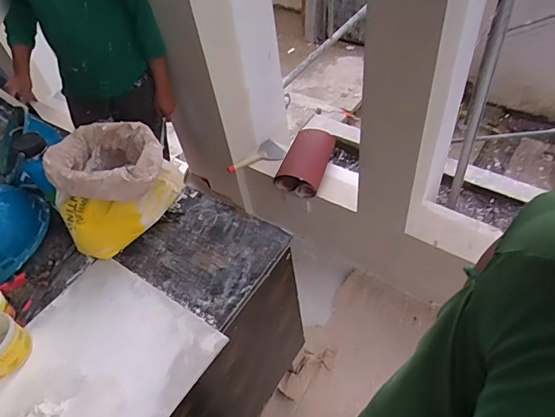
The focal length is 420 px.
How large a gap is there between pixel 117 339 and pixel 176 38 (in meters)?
1.07

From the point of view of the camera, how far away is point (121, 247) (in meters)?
1.05

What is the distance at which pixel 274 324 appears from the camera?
42.53 inches

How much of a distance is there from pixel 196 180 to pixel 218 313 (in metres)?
1.57

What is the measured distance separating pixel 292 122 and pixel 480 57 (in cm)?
110.3

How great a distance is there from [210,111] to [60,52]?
0.57 metres

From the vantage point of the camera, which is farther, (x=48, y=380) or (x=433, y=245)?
(x=433, y=245)

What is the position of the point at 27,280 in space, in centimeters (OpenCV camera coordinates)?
(-60.8, 17.5, 101.7)

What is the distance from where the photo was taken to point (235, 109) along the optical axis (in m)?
1.72

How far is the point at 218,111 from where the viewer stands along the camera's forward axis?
170.7 centimetres

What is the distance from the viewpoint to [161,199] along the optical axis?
3.557 ft

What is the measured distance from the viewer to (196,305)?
0.94 meters

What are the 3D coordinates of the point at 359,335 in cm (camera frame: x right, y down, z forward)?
(32.0, 49.6, 163.5)

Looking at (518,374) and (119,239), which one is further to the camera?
(119,239)

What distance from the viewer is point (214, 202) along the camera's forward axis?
3.741 feet

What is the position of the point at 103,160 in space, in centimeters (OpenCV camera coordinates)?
(-46.8, -12.8, 112.3)

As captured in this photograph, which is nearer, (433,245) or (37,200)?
(37,200)

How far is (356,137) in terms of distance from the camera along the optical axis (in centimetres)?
231.1

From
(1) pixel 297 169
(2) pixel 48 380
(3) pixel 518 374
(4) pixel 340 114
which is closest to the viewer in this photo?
(3) pixel 518 374

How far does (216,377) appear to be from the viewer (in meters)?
0.93

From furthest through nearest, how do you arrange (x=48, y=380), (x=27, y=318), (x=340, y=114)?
(x=340, y=114) > (x=27, y=318) > (x=48, y=380)

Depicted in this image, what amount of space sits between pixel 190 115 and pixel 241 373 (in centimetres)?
112.8

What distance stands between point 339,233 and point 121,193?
102.0 centimetres
